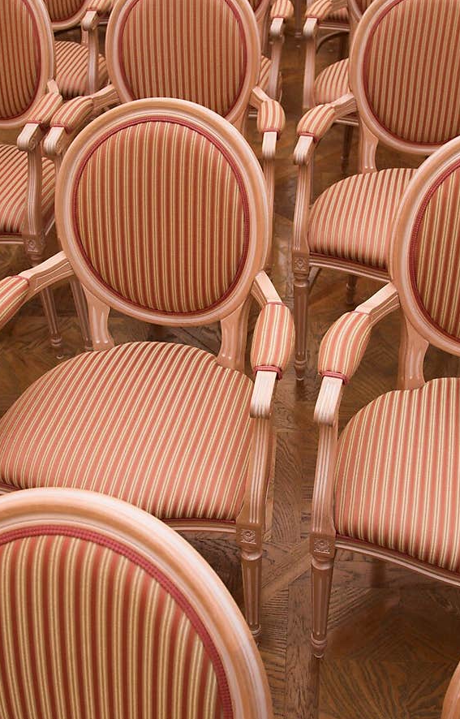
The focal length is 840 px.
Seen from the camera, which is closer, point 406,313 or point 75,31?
point 406,313

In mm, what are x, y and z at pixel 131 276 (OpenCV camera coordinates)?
(-151, -127, 1323)

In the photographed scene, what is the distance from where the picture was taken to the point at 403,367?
4.21ft

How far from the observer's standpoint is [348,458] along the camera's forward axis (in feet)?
3.73

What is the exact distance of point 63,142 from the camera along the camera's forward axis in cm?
176

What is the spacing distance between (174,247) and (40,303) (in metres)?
0.87

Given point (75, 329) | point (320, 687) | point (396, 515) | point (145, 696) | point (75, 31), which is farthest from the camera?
point (75, 31)

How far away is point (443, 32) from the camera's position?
1.64 m

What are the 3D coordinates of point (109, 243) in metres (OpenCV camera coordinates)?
(-0.18, -0.17, 1.31)

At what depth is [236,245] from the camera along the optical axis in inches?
49.4

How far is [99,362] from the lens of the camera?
132cm

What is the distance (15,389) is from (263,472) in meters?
0.89

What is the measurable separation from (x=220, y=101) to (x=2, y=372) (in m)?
0.76

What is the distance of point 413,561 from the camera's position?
1058 mm

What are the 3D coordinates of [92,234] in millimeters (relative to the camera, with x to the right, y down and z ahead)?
(-208, -188, 1310)

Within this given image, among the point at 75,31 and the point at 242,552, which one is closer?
the point at 242,552

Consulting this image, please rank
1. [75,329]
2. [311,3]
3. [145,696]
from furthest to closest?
[311,3]
[75,329]
[145,696]

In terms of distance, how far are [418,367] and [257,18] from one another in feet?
4.50

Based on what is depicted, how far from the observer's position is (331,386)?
1104 millimetres

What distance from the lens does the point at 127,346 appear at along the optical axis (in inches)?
53.1

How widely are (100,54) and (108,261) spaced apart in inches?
55.5

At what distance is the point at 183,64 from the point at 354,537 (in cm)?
118

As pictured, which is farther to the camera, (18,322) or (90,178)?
(18,322)
